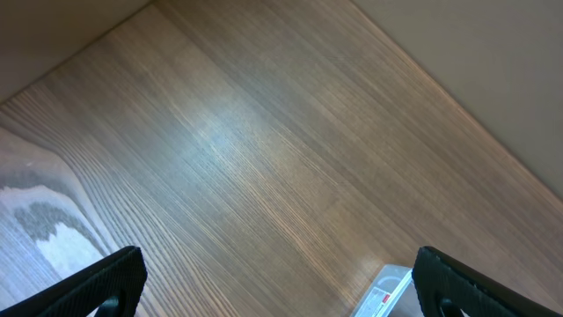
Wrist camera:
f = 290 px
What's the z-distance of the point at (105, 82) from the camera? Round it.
Depth: 47 centimetres.
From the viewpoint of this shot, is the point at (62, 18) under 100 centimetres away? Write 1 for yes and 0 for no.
1
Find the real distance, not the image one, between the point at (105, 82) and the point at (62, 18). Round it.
approx 10 centimetres
